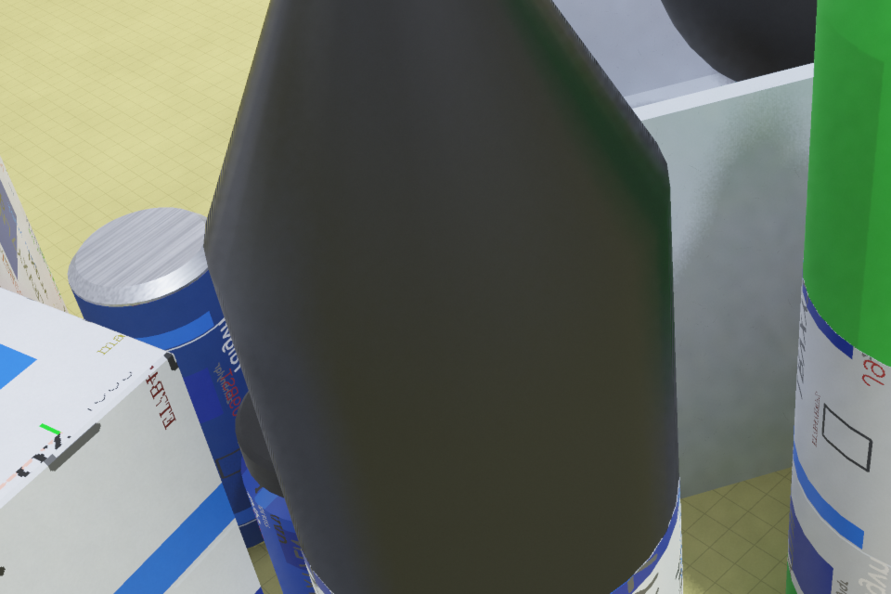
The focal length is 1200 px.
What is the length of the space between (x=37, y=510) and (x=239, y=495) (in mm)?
241

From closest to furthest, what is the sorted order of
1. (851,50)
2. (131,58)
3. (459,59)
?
(459,59), (851,50), (131,58)

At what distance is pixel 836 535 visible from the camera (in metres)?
0.333

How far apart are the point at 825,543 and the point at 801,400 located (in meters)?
0.043

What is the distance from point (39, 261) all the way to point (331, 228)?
0.389 meters

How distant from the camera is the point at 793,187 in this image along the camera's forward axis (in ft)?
1.262

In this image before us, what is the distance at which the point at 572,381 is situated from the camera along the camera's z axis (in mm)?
205

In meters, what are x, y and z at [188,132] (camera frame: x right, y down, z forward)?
(-0.158, -0.102, 0.744)

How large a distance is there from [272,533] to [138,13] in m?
0.615

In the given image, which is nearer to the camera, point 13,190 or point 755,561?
point 755,561

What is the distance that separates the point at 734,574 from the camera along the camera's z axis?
1.414 feet

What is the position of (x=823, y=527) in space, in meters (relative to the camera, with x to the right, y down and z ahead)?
(0.106, 0.065, 0.338)

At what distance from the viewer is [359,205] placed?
19.0 centimetres

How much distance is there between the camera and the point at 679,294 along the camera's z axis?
15.75 inches

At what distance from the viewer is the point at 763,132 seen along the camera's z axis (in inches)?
14.53

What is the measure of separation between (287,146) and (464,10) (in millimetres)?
36

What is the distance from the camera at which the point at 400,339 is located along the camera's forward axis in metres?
0.193

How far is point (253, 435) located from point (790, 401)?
20.0 centimetres

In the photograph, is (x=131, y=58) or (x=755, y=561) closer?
(x=755, y=561)

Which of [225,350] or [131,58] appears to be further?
[131,58]

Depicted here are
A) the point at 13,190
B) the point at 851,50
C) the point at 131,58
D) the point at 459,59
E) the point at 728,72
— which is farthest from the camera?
the point at 131,58

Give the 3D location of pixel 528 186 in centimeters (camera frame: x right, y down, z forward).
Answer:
(1.3, -1.8, 19.2)

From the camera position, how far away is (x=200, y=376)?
1.357 feet
